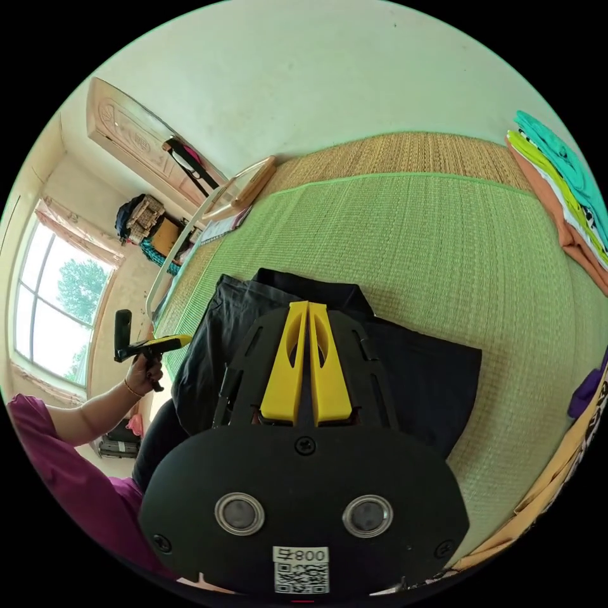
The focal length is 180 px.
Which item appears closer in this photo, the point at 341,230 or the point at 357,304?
the point at 357,304

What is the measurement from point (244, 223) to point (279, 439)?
61.7cm

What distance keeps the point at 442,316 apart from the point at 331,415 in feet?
0.64

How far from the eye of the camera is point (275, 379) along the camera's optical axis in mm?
70

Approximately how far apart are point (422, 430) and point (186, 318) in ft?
2.07

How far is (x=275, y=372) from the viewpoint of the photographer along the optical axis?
7.4 centimetres

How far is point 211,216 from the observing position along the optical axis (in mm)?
634

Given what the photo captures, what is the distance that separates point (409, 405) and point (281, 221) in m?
0.45

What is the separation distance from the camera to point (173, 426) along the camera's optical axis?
306 millimetres

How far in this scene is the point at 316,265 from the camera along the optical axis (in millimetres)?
302

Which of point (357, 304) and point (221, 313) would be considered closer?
point (357, 304)

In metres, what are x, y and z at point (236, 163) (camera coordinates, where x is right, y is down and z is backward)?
(-0.337, -0.743, -0.681)

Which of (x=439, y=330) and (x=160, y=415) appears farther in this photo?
(x=160, y=415)

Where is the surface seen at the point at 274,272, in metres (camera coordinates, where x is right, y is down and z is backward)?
(-0.053, -0.069, -0.329)

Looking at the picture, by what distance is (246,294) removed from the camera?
0.33 metres

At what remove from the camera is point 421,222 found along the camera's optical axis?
0.22 meters

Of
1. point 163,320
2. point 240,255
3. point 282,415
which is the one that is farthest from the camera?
point 163,320

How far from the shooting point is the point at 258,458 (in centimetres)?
4.0

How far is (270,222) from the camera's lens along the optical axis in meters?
0.45

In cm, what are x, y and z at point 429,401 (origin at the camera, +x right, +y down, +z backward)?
(13.1, 9.5, -14.0)

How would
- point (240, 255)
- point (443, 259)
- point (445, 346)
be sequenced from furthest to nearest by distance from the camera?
point (240, 255) > point (443, 259) > point (445, 346)

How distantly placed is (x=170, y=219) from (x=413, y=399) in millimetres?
2621

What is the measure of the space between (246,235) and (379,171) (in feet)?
1.33
